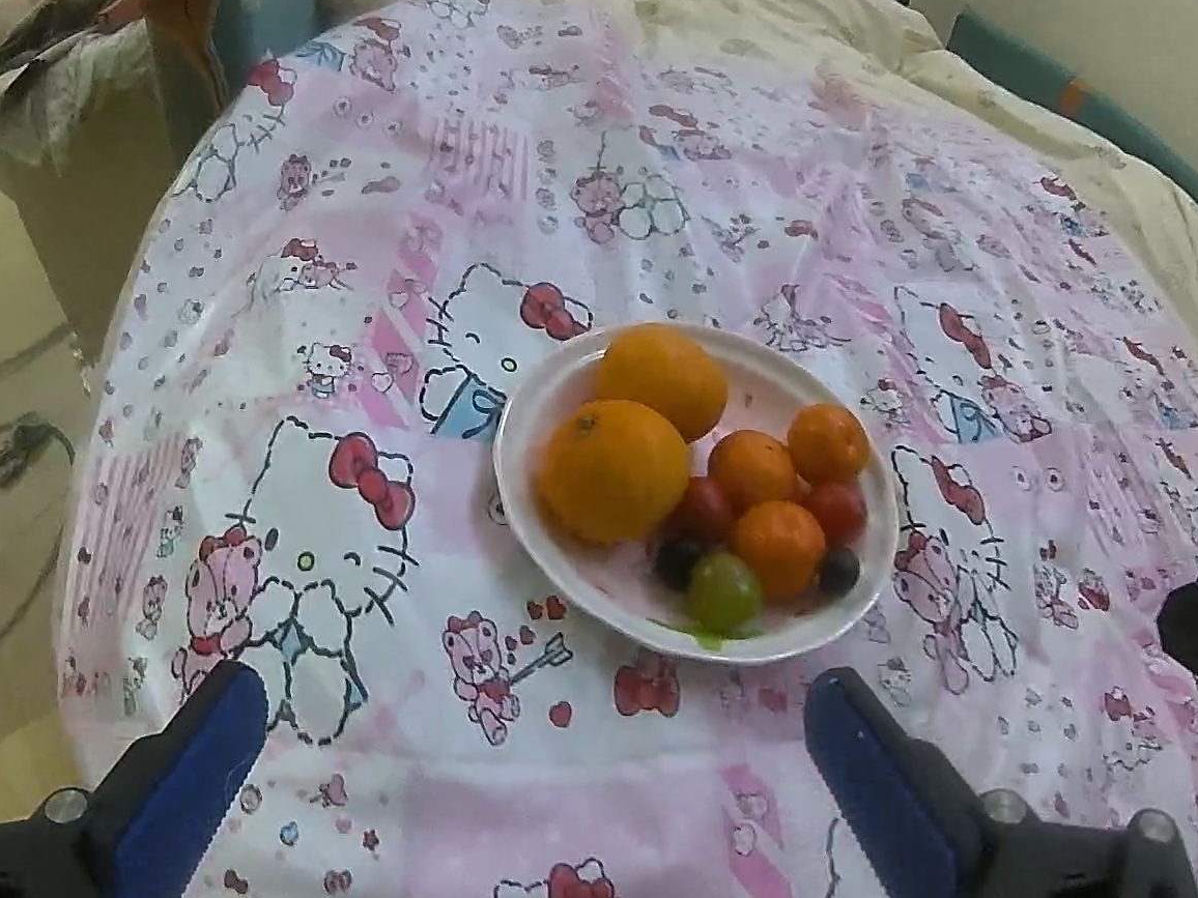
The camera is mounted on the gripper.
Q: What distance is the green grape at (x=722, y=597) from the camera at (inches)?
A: 9.8
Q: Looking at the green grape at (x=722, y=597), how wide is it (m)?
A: 0.031
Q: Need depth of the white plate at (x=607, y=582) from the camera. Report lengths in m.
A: 0.265
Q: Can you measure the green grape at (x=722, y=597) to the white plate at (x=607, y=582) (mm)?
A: 49
